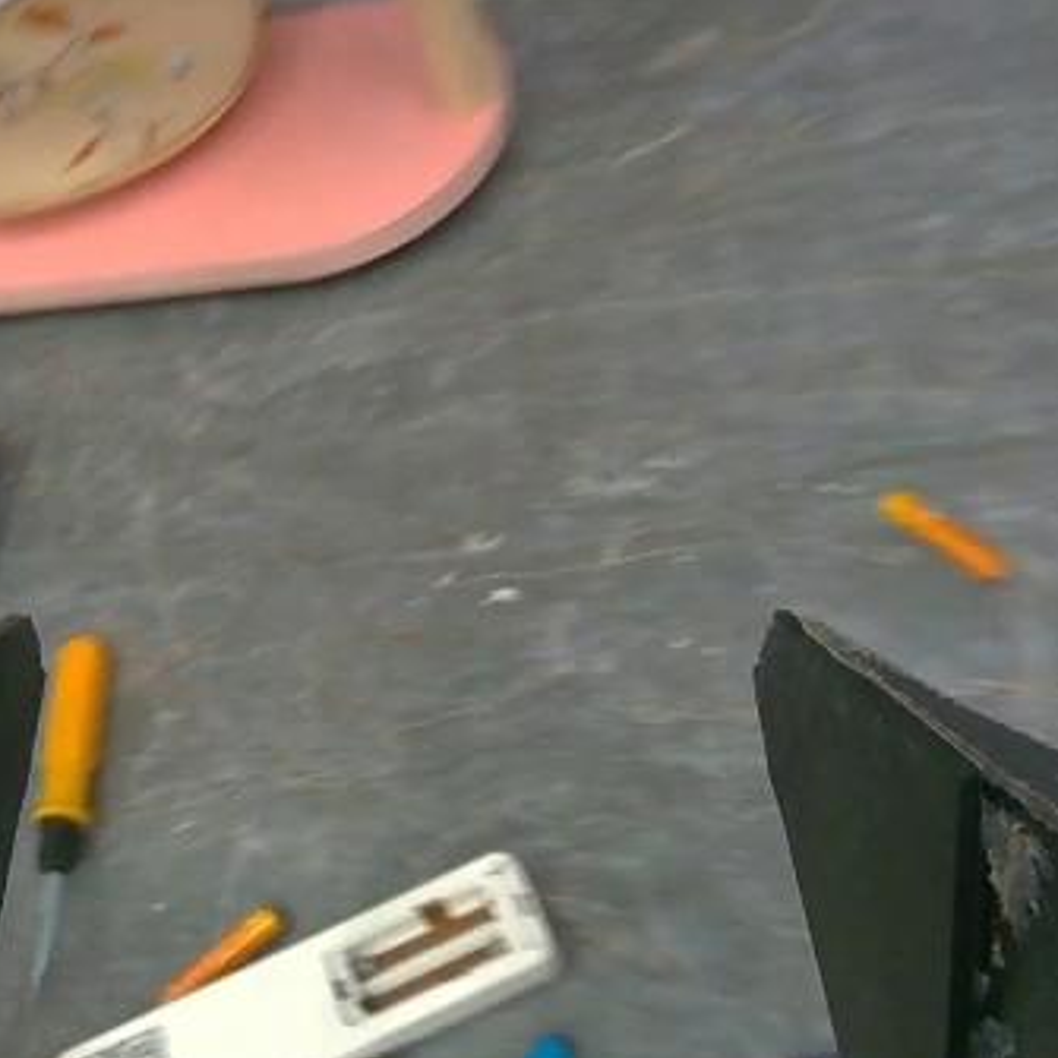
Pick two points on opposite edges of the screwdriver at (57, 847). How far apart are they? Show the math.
Actual size ≈ 12.3 cm
Endpoints: (37, 993), (88, 637)
Apparent size = √((88 − 37)² + (993 − 637)²) = 360 px
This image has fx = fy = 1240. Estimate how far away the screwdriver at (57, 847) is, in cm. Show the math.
Depth = focal length × actual size / apparent size = 1240 × 12.3 / 360 = 42.4 cm
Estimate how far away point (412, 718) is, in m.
0.417
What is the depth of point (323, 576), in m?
0.460
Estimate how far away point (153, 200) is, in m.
0.573
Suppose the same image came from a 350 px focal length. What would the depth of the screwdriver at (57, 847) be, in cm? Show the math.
Depth = focal length × actual size / apparent size = 350 × 12.3 / 360 = 12.0 cm
